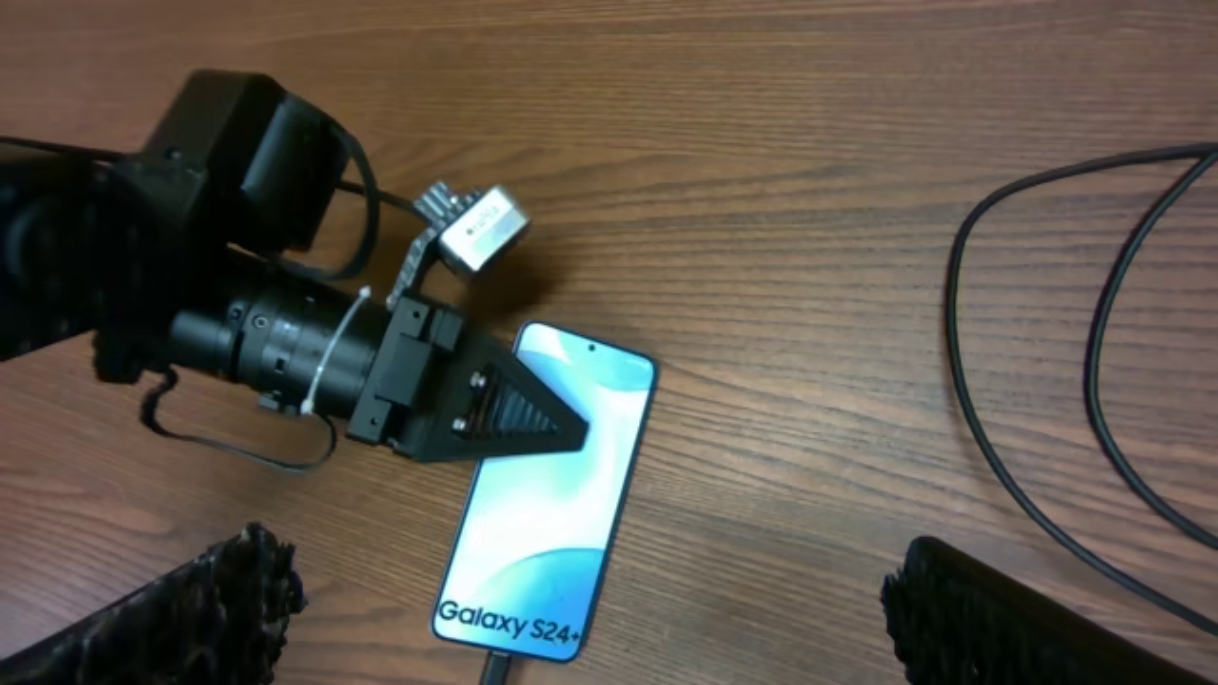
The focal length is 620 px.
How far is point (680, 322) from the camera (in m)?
0.331
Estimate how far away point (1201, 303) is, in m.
0.263
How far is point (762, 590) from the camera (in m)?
0.288
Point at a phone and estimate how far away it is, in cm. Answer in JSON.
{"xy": [547, 497], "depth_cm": 31.2}
